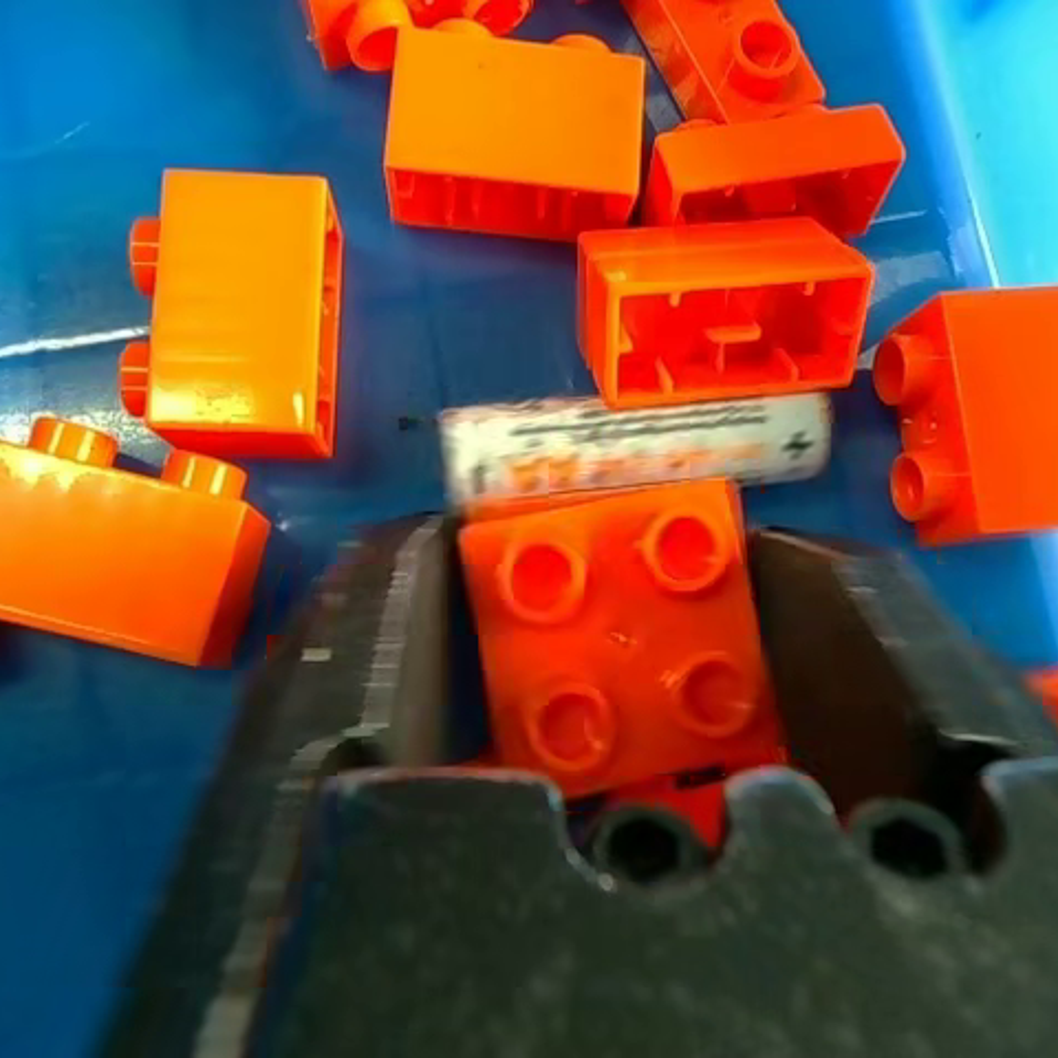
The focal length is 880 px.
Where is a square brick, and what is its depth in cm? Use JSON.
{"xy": [616, 629], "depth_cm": 9.7}
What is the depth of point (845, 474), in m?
0.117
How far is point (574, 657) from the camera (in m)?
0.097
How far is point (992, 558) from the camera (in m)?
0.118
